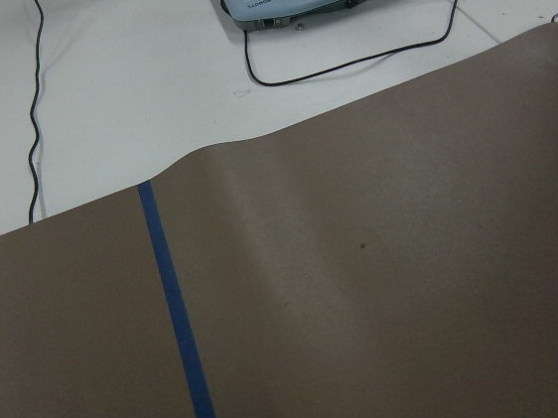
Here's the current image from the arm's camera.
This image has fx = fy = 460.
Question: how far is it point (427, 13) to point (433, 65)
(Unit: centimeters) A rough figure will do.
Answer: 10 cm

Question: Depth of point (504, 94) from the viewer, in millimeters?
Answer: 344 mm

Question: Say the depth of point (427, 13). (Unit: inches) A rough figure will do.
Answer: 23 in

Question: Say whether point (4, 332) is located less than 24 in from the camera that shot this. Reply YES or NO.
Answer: YES

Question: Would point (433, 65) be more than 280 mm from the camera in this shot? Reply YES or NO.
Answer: YES

